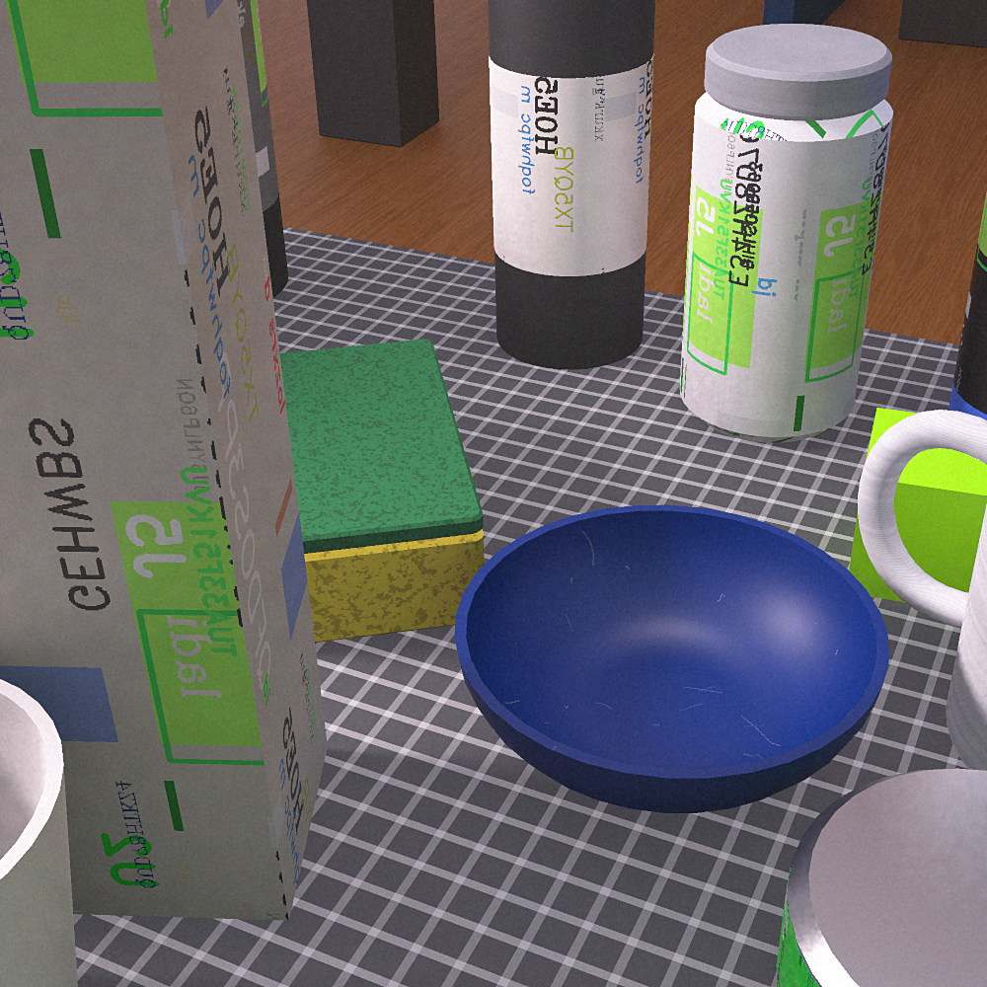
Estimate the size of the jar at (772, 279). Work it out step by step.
Actual size ≈ 14.1 cm
Edges: (752, 440), (804, 24)
Size in the image = √((804 - 752)² + (440 - 24)²) = 419 px
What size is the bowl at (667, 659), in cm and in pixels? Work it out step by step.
Actual size ≈ 10.7 cm
Edges: (459, 659), (888, 659)
Size in the image = 888 - 459 = 429 px
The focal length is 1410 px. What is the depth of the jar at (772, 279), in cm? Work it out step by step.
Distance from the camera = focal length × actual size / size in the image = 1410 × 14.1 / 419 = 47.4 cm
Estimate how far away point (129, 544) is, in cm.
27.3
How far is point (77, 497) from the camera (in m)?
0.267
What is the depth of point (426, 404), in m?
0.456
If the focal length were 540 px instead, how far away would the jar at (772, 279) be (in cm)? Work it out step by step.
Distance from the camera = focal length × actual size / size in the image = 540 × 14.1 / 419 = 18.2 cm
